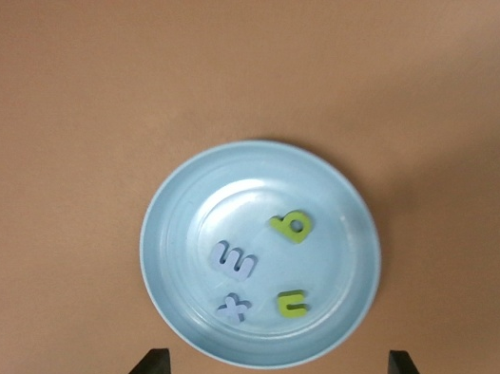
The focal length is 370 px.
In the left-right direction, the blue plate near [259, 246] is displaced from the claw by 2.7 cm left.
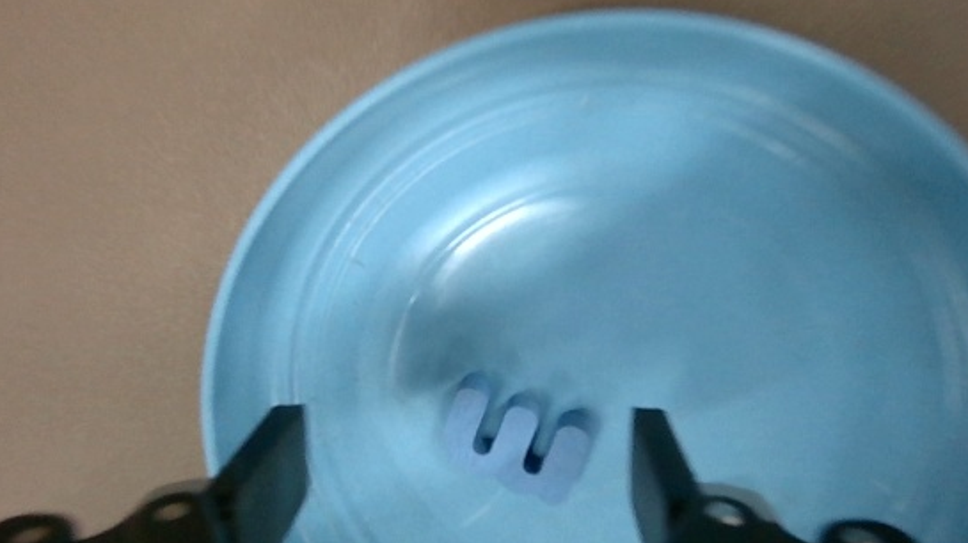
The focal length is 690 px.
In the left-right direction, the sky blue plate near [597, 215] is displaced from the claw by 3.2 cm right.
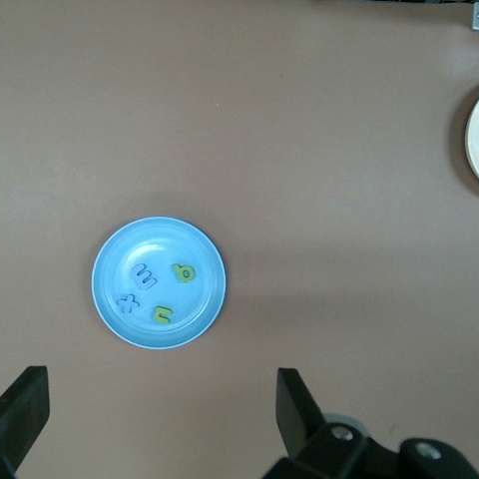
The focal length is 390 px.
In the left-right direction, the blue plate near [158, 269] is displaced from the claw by 3.5 cm left.
